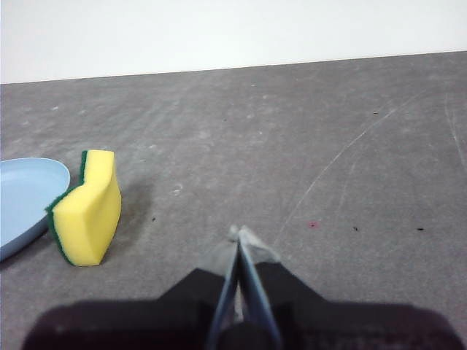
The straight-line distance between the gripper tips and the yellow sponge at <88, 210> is 18 cm.
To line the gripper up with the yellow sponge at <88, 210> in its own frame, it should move 12 cm left and 5 cm down.
